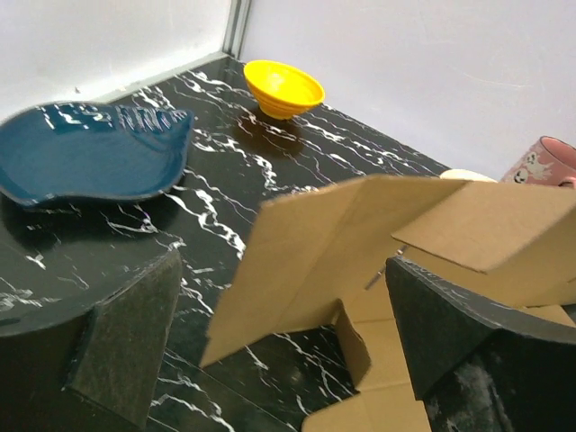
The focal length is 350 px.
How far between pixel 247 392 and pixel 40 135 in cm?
30.2

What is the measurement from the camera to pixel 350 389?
0.909 feet

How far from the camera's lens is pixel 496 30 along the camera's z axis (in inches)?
20.88

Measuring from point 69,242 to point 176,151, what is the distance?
14.1cm

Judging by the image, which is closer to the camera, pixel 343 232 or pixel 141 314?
pixel 141 314

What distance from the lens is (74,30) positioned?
382mm

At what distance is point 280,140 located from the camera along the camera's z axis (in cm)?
50.2

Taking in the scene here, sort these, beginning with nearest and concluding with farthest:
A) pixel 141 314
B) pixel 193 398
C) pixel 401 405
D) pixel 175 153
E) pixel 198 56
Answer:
pixel 141 314 < pixel 193 398 < pixel 401 405 < pixel 175 153 < pixel 198 56

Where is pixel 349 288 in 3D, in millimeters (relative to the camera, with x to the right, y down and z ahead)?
(45, 52, 262)

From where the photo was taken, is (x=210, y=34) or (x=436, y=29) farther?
(x=210, y=34)

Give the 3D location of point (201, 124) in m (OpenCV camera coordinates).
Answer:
(-0.118, -0.126, 0.467)

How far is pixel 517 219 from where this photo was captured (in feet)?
0.49

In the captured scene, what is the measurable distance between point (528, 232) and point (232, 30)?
2.244 feet

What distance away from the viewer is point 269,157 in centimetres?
46.3

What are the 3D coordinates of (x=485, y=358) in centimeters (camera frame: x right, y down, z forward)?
(4.2, 3.0, 7.5)

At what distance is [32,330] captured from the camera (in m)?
0.06

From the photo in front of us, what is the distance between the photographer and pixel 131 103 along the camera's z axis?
1.483 feet

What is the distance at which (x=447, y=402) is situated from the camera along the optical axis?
0.289 ft

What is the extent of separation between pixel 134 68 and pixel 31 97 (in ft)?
0.51

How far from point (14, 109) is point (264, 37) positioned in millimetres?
461

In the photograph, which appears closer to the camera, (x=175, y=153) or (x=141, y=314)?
(x=141, y=314)

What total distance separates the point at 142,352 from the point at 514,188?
173mm

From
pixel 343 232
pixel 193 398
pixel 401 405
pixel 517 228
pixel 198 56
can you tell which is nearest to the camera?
pixel 517 228
